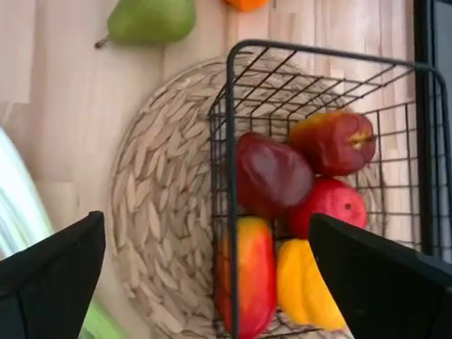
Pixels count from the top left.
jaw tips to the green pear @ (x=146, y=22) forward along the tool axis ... 22.9 cm
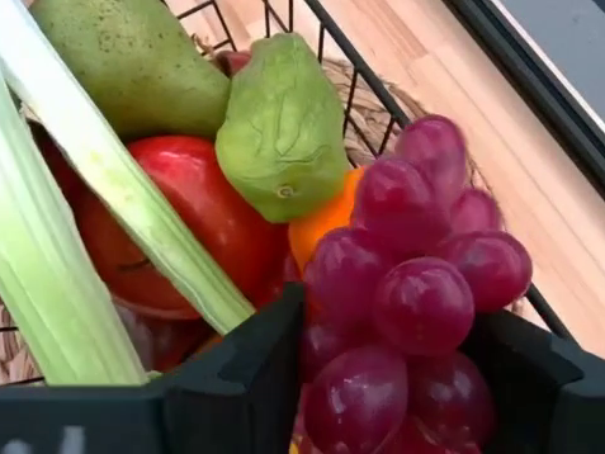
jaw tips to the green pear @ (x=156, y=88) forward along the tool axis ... 7.9 cm
